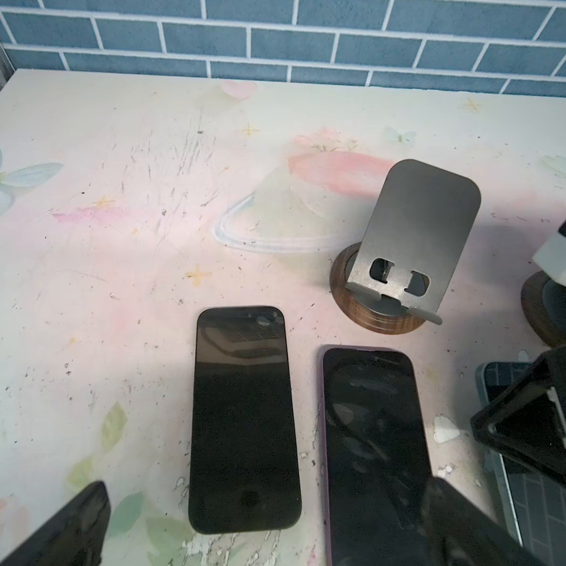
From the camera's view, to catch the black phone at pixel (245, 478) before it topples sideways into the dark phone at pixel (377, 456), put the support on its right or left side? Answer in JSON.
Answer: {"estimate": "right"}
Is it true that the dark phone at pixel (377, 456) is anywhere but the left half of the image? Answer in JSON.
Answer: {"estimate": "yes"}
